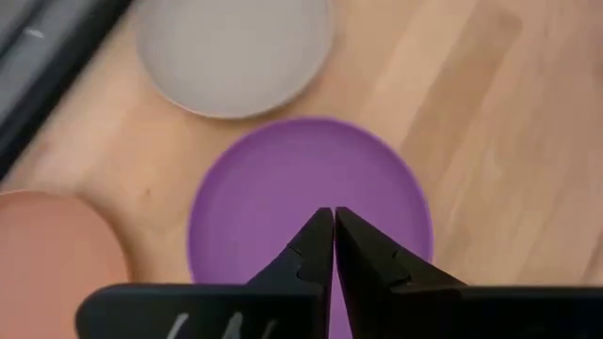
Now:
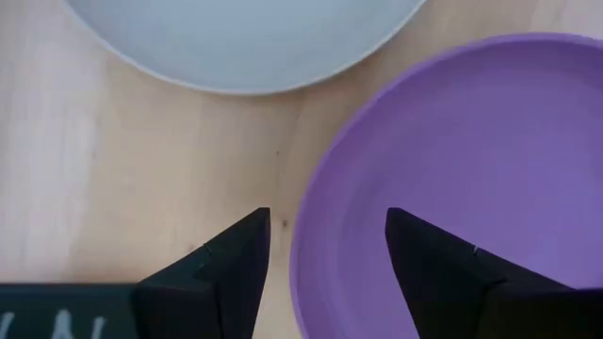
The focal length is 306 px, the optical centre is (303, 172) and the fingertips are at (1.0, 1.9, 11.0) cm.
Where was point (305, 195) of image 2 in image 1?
[203, 180]
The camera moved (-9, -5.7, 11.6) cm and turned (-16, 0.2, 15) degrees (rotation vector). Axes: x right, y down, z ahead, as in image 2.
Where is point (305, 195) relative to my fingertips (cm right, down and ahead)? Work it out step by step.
Match in image 1: (203, 180)
Lens distortion: small
Corrected for the turn = (203, 180) rotated by (16, -0.2, -15) degrees = (194, 121)
Disparity in x = 194 - 305 = -111 px
Pixels from centre = 194 - 303 = -109 px
Depth = (focal length * move right - pixels from centre * move ahead) / disparity = (306 * (-9) - (-109) * 11.6) / (-111) = (-2754 - (-1264.4)) / (-111) = -1489.6 / (-111) = 13.4 cm
Right of the camera = (x - centre x) * depth / focal length = (305 - 303) * 13.4 / 306 = 0.1 cm
Down from the camera = (y - centre y) * depth / focal length = (195 - 172) * 13.4 / 306 = 1.0 cm
Offset = (right, down, depth) - fingertips = (0.1, 1.0, 13.4) - (1.0, 1.9, 11.0) = (-0.9, -0.9, 2.4) cm
Between the fingers? no
